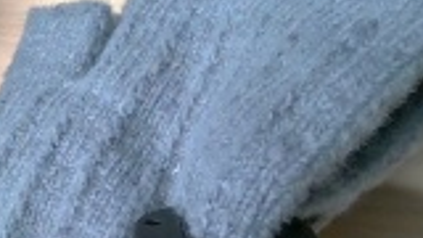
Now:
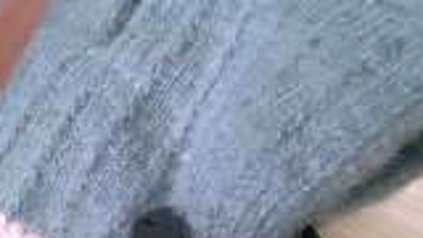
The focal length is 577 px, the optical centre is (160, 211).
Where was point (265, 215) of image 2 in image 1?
moved
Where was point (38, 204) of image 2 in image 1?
moved
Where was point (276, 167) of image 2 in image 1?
moved
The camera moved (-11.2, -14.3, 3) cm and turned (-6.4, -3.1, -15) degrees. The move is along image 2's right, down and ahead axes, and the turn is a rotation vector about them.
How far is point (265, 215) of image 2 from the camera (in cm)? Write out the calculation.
Match in image 1: it moved, so can't triangulate
Depth ≈ 8.7 cm
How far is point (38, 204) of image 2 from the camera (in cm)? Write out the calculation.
Match in image 1: it moved, so can't triangulate
Depth ≈ 12.9 cm
